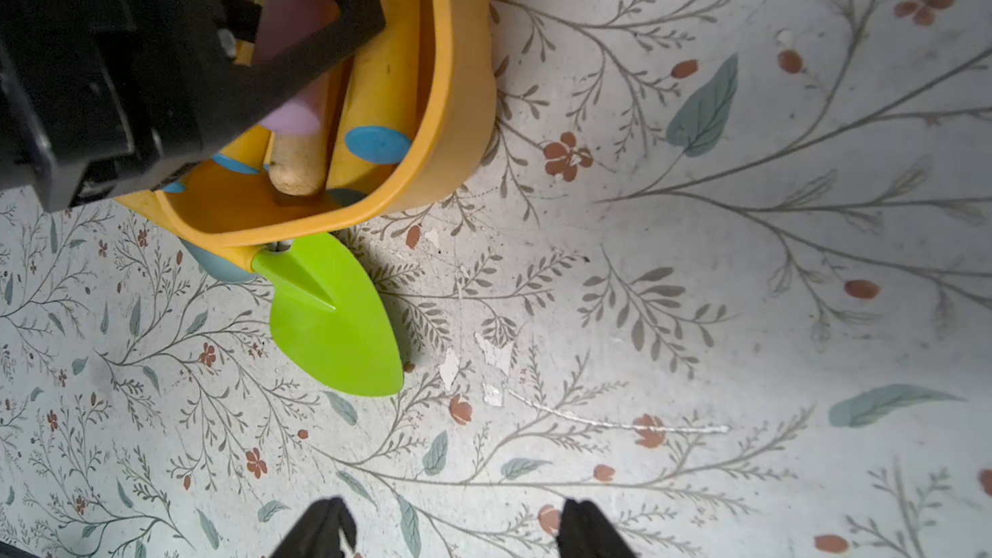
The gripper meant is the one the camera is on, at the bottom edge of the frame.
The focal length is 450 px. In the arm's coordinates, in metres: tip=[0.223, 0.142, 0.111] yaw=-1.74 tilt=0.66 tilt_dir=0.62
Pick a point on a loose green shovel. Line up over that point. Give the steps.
Loose green shovel: at (333, 326)
Where the gripper would land: (581, 394)
Offset right in the image ~ -0.132 m
Offset up in the image ~ 0.018 m
Image right, in the arm's axes = (cos(yaw), sin(yaw)) = (cos(-1.74), sin(-1.74)) = (-0.168, -0.986)
Image up, in the arm's axes = (-sin(yaw), cos(yaw)) = (0.986, -0.168)
Move = offset right * image right + offset up * image up = -0.132 * (-0.168, -0.986) + 0.018 * (0.986, -0.168) = (0.040, 0.127) m
Goal = tip + move = (0.223, 0.142) + (0.040, 0.127) = (0.263, 0.269) m
Distance to move = sqrt(0.040**2 + 0.127**2) = 0.133 m
Already lined up (within 0.02 m)? 0.133 >= 0.02, so no
